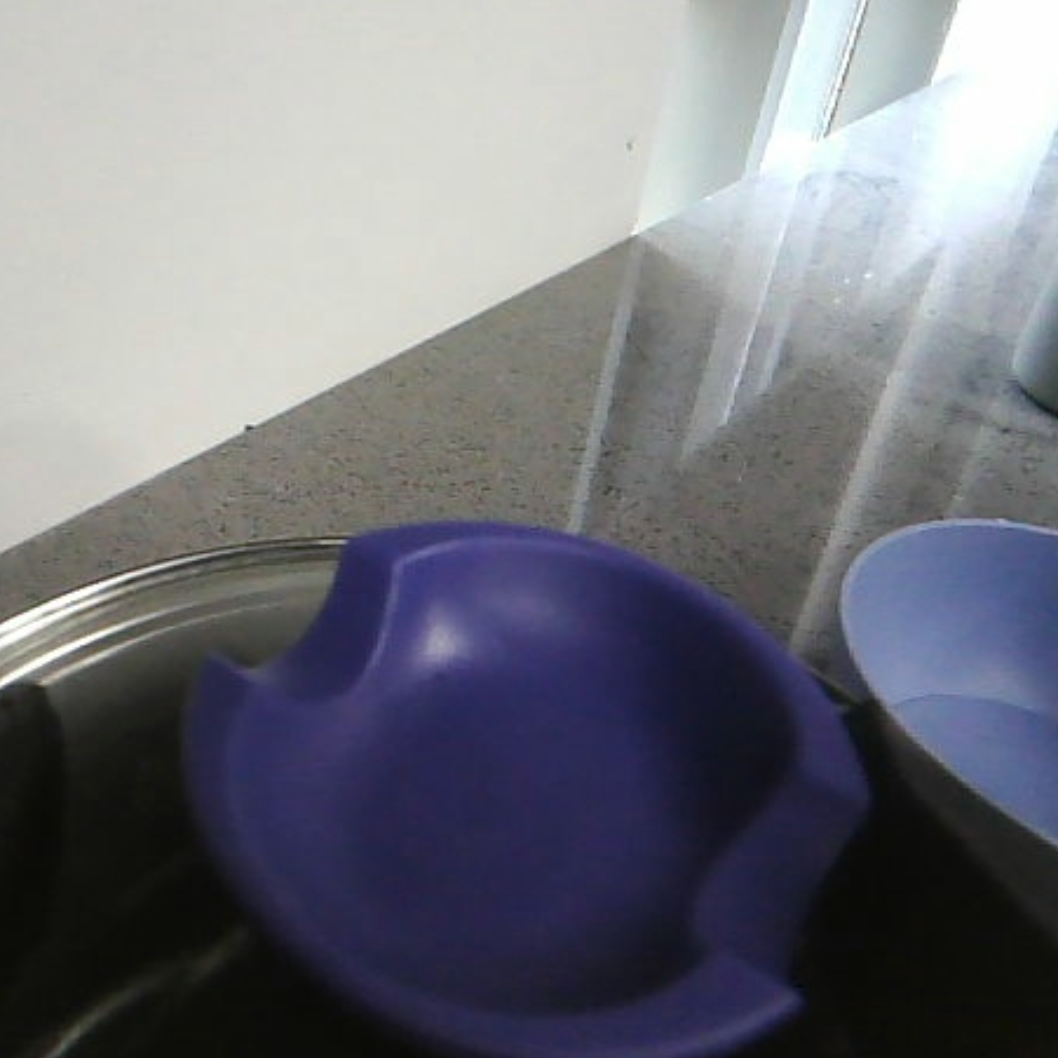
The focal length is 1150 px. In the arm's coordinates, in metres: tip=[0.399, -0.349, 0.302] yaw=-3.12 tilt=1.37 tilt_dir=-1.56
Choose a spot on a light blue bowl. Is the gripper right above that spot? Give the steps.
Light blue bowl: at (1016, 650)
Going straight down, the gripper lands at: (433, 780)
Error right in the picture ~ 0.218 m
Error up in the picture ~ 0.219 m
Picture right, in the arm's axes = (cos(yaw), sin(yaw)) = (cos(-3.12), sin(-3.12)) = (-1.000, -0.022)
Picture up, in the arm's axes = (-sin(yaw), cos(yaw)) = (0.022, -1.000)
Move = error right * picture right + error up * picture up = 0.218 * (-1.000, -0.022) + 0.219 * (0.022, -1.000) = (-0.213, -0.224) m
Goal = tip + move = (0.399, -0.349) + (-0.213, -0.224) = (0.186, -0.573) m
Distance to move = sqrt((-0.213)**2 + (-0.224)**2) = 0.309 m
Lined up (within 0.02 m)? 0.309 >= 0.02, so no
